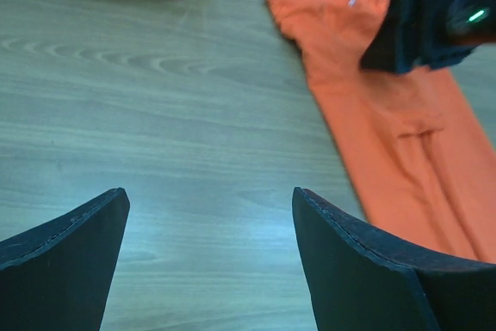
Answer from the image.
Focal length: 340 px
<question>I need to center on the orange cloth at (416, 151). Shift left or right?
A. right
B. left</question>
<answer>A</answer>
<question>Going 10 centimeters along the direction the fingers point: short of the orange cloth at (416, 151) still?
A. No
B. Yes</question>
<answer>B</answer>
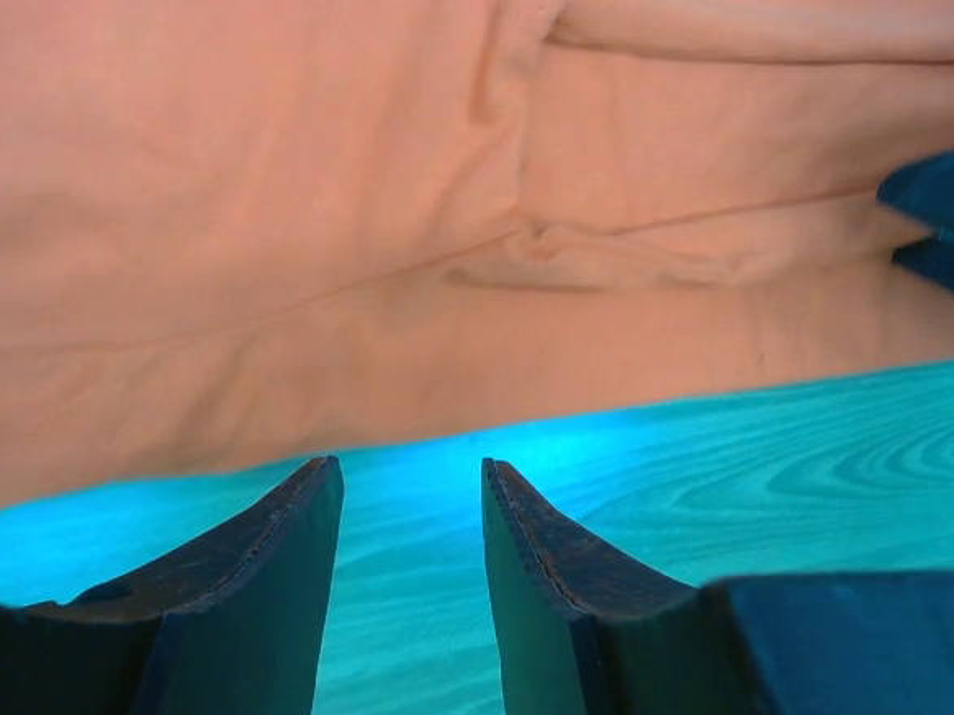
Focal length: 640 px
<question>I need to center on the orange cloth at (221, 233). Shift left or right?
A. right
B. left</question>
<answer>B</answer>
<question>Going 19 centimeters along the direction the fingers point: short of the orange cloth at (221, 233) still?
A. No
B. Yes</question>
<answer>A</answer>
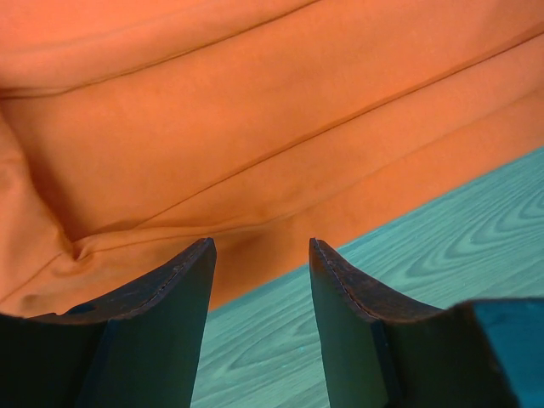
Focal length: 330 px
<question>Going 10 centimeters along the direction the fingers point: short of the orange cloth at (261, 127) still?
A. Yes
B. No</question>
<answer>B</answer>
